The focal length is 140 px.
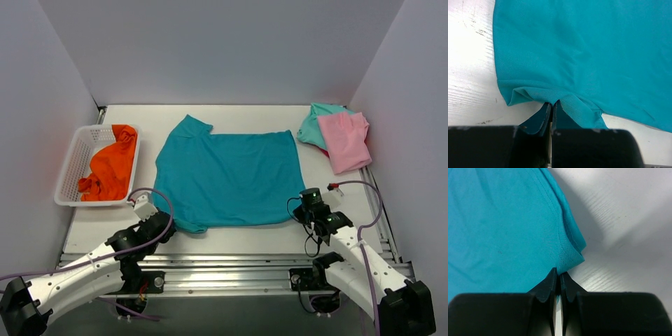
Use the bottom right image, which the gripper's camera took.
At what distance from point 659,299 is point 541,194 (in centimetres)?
18.3

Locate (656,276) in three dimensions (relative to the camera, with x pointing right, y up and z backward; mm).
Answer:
(104, -26, -146)

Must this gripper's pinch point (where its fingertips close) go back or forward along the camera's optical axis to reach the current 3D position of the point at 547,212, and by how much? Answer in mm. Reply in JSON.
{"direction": "forward", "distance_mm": 26}

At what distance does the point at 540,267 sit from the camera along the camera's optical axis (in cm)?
19.4

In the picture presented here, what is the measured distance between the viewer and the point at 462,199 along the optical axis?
0.22 meters

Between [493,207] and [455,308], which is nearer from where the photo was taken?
[455,308]

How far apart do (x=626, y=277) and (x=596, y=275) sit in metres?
0.04

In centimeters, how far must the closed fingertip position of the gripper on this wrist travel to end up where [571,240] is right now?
3.8

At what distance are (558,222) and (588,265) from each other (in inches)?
2.61

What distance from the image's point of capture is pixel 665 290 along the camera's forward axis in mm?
145

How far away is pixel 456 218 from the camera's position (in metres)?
0.23

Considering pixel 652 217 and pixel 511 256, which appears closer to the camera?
pixel 652 217

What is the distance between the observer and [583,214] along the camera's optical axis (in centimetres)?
16.3

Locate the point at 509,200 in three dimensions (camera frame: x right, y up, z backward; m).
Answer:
(-0.069, 0.071, -0.191)

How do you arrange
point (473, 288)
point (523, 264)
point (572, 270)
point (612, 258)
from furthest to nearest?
point (473, 288) > point (523, 264) > point (572, 270) > point (612, 258)

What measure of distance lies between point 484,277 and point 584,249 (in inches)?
7.32

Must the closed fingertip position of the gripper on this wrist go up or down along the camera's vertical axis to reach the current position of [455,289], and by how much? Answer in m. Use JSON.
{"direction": "down", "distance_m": 0.059}

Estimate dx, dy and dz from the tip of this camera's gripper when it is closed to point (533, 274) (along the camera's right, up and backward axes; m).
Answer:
(-0.035, -0.015, -0.053)

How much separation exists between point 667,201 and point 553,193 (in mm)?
116

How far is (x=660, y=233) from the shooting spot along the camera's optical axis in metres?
0.14

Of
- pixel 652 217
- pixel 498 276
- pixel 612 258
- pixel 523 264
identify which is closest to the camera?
pixel 652 217

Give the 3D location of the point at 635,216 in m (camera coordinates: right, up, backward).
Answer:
(0.079, 0.036, -0.142)

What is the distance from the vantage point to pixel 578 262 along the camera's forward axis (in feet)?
0.51

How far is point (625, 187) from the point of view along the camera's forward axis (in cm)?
14.0

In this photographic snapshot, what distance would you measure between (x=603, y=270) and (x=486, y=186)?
0.665ft

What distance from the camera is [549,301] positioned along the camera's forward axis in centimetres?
7.2

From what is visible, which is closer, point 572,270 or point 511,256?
point 572,270
